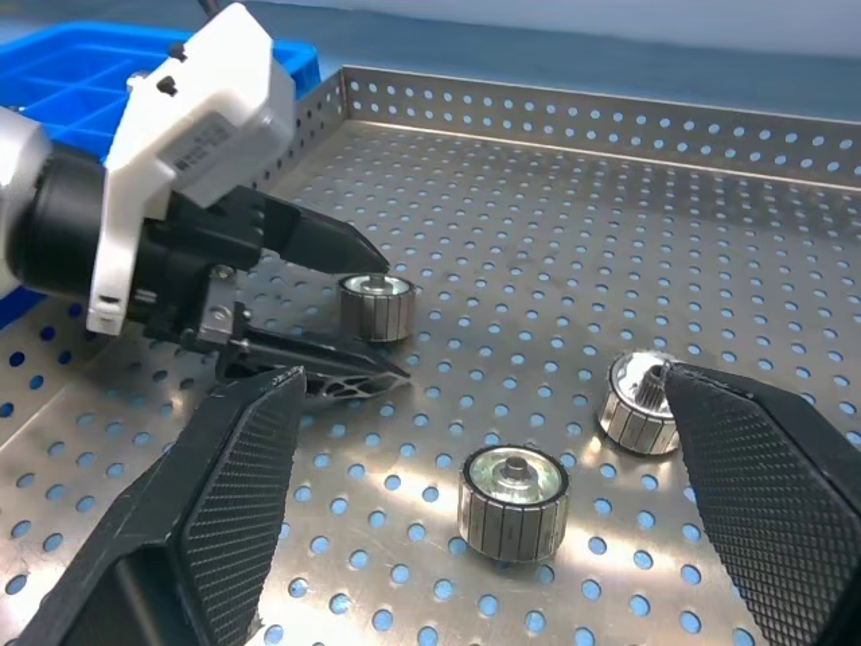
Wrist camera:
Width of the roller located at (511, 502) please.
Roughly 3.7 cm.
What's the depth to the roller located at (511, 502)?
Roughly 17.5 cm.
